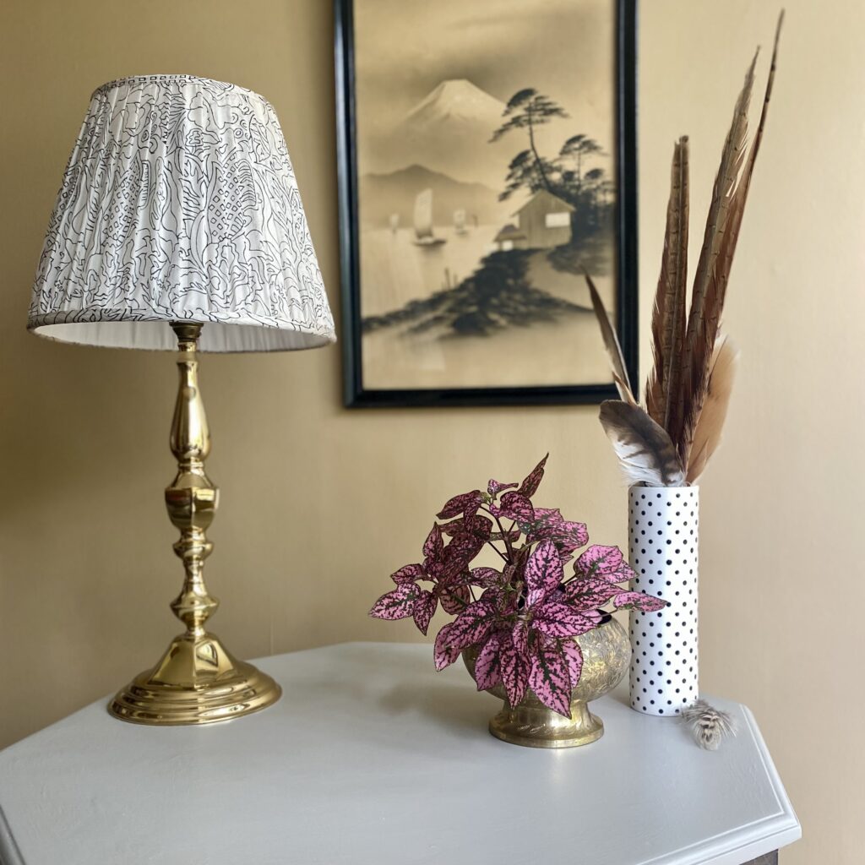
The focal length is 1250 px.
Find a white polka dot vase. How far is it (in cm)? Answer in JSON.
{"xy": [670, 583], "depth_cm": 103.4}
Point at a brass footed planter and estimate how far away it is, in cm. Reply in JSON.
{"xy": [589, 688], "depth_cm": 96.5}
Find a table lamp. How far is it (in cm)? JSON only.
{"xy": [188, 288], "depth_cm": 98.5}
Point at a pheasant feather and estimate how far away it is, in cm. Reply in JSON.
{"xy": [670, 297], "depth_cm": 105.6}
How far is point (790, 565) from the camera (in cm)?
126.0
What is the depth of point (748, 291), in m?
1.260
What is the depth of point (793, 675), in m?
1.262
